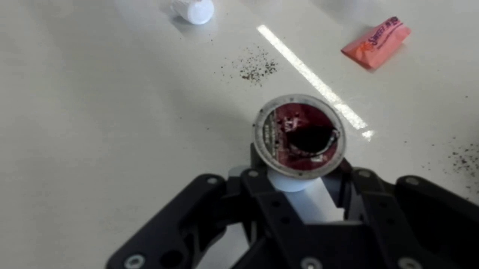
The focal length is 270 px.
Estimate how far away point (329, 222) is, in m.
0.10
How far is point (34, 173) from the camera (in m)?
0.20
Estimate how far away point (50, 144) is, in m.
0.21
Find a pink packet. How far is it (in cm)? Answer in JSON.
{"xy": [376, 43], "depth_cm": 22.3}
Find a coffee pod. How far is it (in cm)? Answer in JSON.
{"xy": [299, 135], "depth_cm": 14.8}
